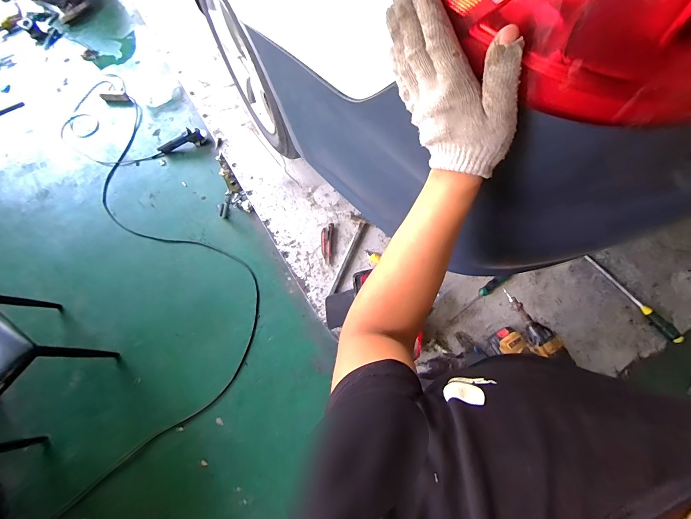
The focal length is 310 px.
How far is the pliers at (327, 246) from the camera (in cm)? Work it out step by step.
Opposite edges: (330, 223), (327, 265)
Physical span across the view ≈ 15.2 cm
Span in pixels = √((330 - 327)² + (265 - 223)²) = 42 px
Distance = focal length × physical span / span in pixels = 310 × 15.2 / 42 = 112.2 cm
